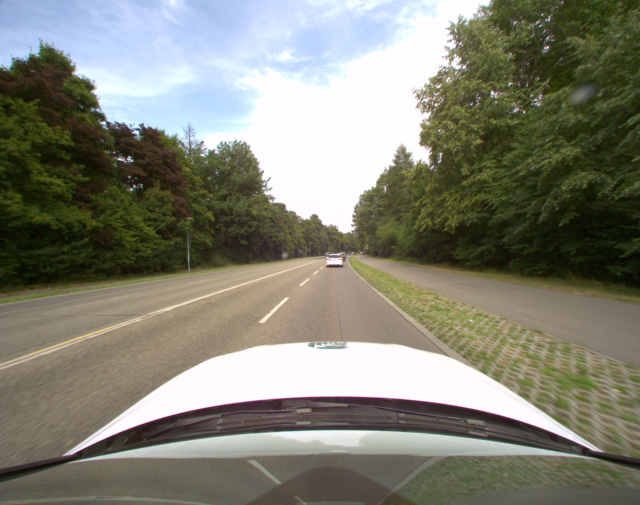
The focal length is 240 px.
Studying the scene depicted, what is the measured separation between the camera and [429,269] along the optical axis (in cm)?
1894

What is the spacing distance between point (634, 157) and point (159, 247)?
26.0 meters

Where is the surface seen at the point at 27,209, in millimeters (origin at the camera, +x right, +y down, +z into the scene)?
(-14246, -1954, 11496)

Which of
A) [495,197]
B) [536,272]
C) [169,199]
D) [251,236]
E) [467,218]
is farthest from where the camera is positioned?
[251,236]

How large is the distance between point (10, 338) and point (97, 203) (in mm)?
15452

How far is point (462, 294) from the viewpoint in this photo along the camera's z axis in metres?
8.08

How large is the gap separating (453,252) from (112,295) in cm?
1932

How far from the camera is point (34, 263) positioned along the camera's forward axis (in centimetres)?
1267

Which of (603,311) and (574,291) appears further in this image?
(574,291)

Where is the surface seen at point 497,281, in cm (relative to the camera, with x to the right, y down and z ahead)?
(752, 133, 1043)

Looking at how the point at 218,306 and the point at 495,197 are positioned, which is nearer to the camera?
the point at 218,306

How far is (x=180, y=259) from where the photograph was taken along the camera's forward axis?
85.2 ft

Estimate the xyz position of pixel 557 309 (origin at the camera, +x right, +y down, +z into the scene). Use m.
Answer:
(5.53, 1.36, 5.68)

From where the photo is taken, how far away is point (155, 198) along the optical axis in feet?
68.9

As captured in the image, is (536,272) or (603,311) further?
(536,272)

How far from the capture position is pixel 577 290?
764 cm

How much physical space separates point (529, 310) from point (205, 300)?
9.04 m

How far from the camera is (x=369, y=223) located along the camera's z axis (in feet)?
172

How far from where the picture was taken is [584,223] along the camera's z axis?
9165 millimetres

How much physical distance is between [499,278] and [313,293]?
8961mm

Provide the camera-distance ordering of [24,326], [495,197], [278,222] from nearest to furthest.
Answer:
[24,326]
[495,197]
[278,222]

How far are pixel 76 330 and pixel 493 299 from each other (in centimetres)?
1020

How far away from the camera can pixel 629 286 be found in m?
7.50
